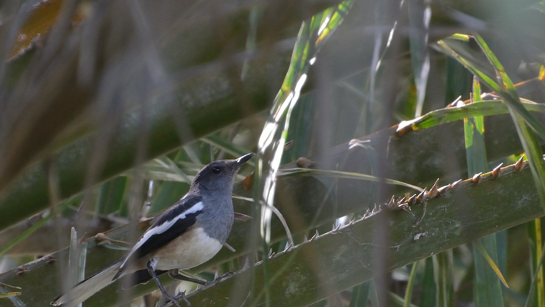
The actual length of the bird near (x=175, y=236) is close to 7.5 in.
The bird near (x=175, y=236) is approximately 2.4 in in width.
